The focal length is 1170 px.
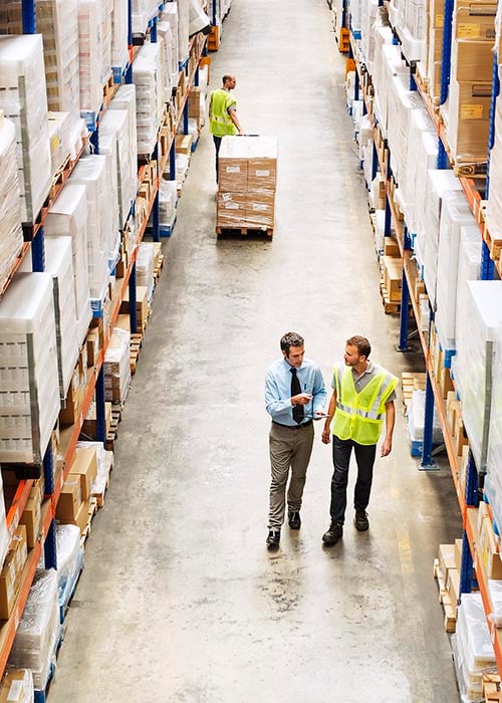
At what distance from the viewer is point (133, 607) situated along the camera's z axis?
859 cm

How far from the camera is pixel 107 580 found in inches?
351

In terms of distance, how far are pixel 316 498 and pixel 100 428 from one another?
6.54ft

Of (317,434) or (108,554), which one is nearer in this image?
(108,554)

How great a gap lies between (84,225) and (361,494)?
3.08m

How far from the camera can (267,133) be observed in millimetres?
20266

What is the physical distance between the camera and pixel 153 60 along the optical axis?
41.4 feet

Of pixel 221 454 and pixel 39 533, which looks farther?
pixel 221 454

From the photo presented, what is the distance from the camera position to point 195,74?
21266 mm

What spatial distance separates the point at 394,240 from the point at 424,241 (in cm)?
474

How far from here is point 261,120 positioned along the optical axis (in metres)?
21.0

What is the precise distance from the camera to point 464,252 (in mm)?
7473

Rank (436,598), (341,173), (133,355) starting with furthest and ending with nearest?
(341,173), (133,355), (436,598)

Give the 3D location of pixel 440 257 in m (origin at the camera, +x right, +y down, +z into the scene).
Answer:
(1.34, -0.67, 8.32)

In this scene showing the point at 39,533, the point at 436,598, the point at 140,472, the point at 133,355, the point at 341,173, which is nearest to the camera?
the point at 39,533

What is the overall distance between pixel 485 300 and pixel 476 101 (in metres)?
1.91

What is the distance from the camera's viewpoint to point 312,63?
25.5 m

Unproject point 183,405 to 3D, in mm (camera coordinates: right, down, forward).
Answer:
(-670, 531, 11602)

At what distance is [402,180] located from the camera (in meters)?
11.3

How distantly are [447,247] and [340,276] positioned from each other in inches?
267

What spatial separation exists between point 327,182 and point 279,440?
31.7 ft

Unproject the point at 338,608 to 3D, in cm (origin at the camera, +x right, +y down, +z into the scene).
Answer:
(64, 187, 856)

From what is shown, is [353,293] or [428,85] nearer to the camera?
[428,85]
